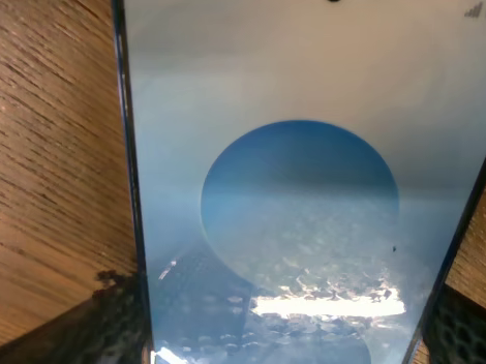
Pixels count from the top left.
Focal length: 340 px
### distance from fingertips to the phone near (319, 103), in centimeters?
roughly 5.8 centimeters

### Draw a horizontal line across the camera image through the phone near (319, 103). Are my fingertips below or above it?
below

